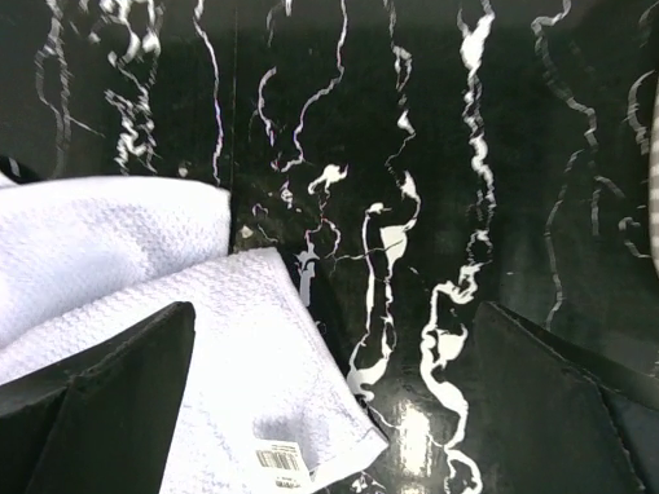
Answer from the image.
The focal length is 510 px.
> Determine whether the point at (117, 113) is positioned at a distance of less than 20 cm from the camera.
A: Yes
B: No
B: No
> Estimate the camera's range to the point at (285, 323).
A: 52 cm
B: 24 cm
B: 24 cm
> How far away from the viewer does the point at (478, 32) sit?
A: 43 cm
B: 26 cm
B: 26 cm
> So how far away from us is the point at (144, 207) in this picture?
A: 27 cm
B: 55 cm
A: 27 cm
> Identify whichever of the point at (409, 393) and the point at (178, 375) lies farther from the camera.
A: the point at (178, 375)
B: the point at (409, 393)
B: the point at (409, 393)
